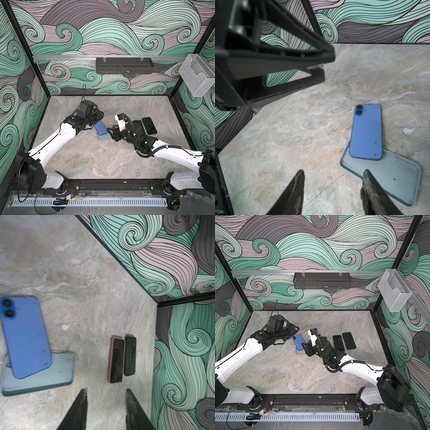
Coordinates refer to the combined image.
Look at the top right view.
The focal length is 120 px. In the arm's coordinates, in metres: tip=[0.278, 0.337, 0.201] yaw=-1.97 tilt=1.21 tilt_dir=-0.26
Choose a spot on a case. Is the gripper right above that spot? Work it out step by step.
Case: at (392, 177)
Going straight down, the gripper lands at: (368, 202)
Gap right in the image ~ 0.053 m
Gap up in the image ~ 0.033 m
Image right, in the arm's axes = (cos(yaw), sin(yaw)) = (cos(-1.97), sin(-1.97)) = (-0.389, -0.921)
Image up, in the arm's axes = (-sin(yaw), cos(yaw)) = (0.921, -0.389)
Move = gap right * image right + gap up * image up = 0.053 * (-0.389, -0.921) + 0.033 * (0.921, -0.389) = (0.010, -0.062) m
Goal = tip + move = (0.278, 0.337) + (0.010, -0.062) = (0.288, 0.275) m
Length of the move = sqrt(0.010**2 + (-0.062)**2) = 0.063 m
Lined up (within 0.02 m)? 0.063 >= 0.02, so no
